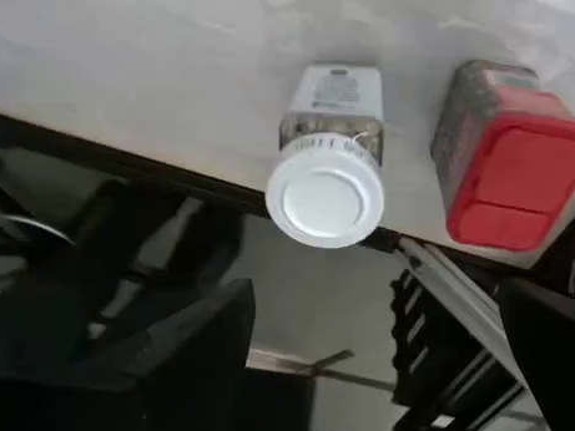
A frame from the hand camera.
Operator: To shift a zoomed-in viewing window from the red squarish jar located at [510, 168] over to the white-topped jar located at [329, 187], would the window move left or right?
a) right
b) left
Robot: b)
Operator: If a sheet slid horizontally across the camera's lens and covered the white-topped jar located at [329, 187] before the red squarish jar located at [510, 168], which side did it come in from, right or left?
a) left
b) right
Robot: a)
